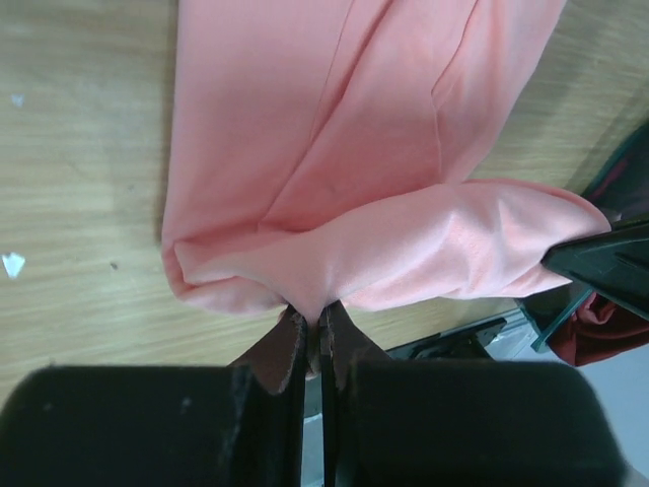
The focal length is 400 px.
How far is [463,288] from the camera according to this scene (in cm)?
20.5

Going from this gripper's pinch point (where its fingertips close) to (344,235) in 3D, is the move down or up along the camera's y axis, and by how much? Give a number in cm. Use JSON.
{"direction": "up", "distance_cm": 2.2}

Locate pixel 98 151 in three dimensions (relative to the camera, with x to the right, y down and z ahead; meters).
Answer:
(-0.106, -0.044, 0.184)

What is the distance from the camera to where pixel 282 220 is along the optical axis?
254mm

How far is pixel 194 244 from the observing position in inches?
9.22

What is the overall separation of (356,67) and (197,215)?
12.0 cm

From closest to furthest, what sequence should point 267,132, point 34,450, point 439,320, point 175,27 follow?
point 34,450, point 175,27, point 267,132, point 439,320

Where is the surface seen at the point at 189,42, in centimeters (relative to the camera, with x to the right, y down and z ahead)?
(-5.8, -8.6, 16.7)

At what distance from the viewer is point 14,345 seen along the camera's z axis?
0.238 meters

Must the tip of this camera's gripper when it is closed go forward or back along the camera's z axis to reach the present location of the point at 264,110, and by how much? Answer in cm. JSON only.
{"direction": "forward", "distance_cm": 5.5}

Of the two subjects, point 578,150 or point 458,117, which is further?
point 578,150

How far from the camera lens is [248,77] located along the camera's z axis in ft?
0.622

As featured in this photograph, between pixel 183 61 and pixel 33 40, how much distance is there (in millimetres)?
53

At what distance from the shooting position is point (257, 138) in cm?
21.4

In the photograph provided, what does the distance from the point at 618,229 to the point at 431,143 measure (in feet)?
0.401

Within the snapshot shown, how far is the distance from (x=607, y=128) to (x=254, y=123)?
0.370 meters

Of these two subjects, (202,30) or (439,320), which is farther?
(439,320)

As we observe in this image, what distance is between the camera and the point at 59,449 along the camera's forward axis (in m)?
0.029

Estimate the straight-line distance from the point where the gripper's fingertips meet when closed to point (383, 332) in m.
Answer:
0.345

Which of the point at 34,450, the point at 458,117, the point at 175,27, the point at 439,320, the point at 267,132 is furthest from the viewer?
the point at 439,320

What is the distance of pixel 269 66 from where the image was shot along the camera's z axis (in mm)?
190

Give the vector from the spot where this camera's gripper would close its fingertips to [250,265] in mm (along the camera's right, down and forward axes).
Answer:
(-25, -11, 2)

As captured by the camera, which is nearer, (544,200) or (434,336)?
(544,200)

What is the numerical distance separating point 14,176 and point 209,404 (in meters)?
0.197

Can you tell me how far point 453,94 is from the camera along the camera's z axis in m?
0.255

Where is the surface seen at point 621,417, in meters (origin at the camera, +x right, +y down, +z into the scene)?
(0.523, 0.304, 0.696)

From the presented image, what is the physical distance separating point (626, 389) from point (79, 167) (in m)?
0.873
